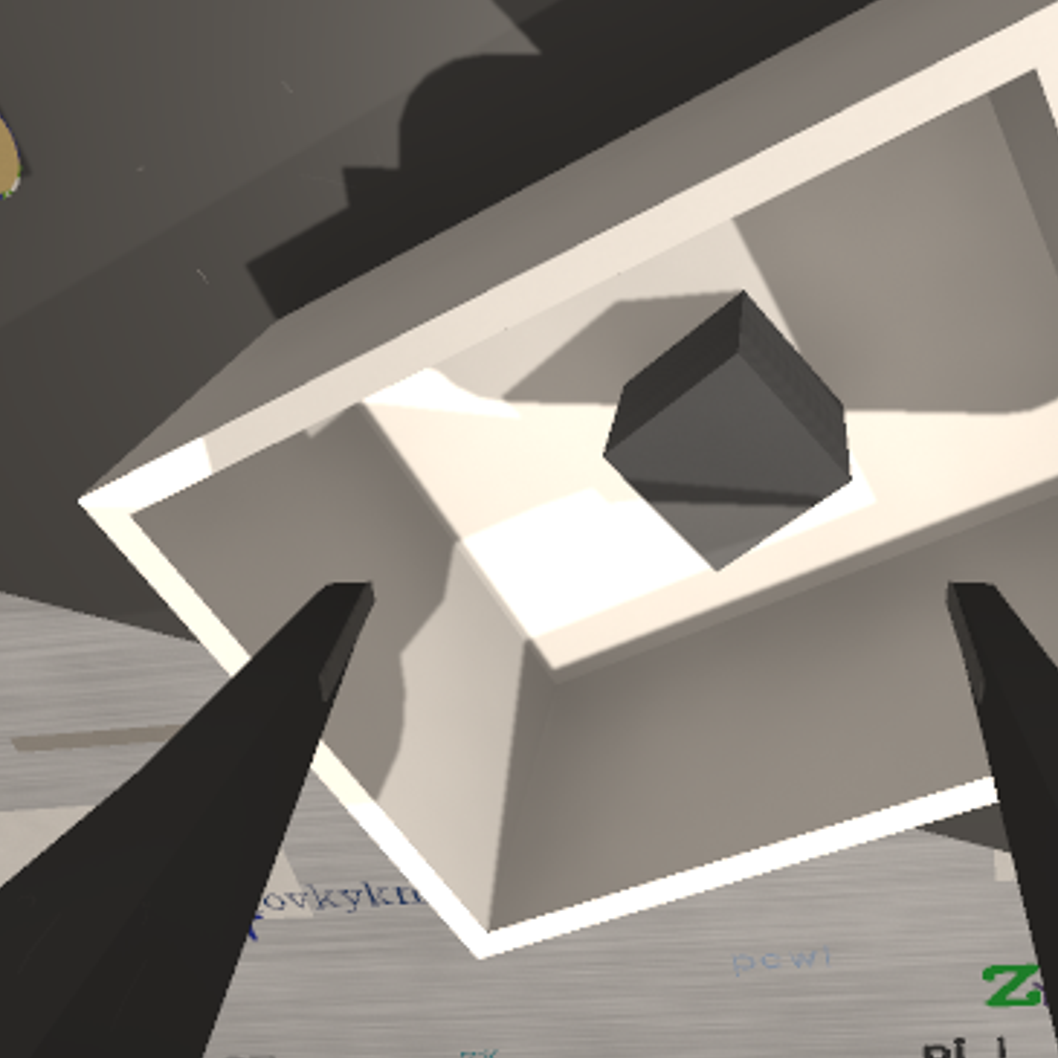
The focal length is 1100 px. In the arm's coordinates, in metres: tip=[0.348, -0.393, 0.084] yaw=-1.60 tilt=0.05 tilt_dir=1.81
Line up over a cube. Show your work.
Cube: pixel (729, 433)
Where the gripper would land: (676, 484)
Offset right in the image ≈ 0.010 m
Offset up in the image ≈ 0.011 m
Image right, in the arm's axes = (cos(yaw), sin(yaw)) = (cos(-1.60), sin(-1.60)) = (-0.029, -1.000)
Image up, in the arm's axes = (-sin(yaw), cos(yaw)) = (1.000, -0.029)
Move = offset right × image right + offset up × image up = 0.010 × (-0.029, -1.000) + 0.011 × (1.000, -0.029) = (0.011, -0.010) m
Target = tip + move = (0.348, -0.393) + (0.011, -0.010) = (0.359, -0.403) m
Distance to move = √(0.011² + (-0.010)²) = 0.015 m
Lined up already (within 0.02 m)? 0.015 < 0.02, so yes
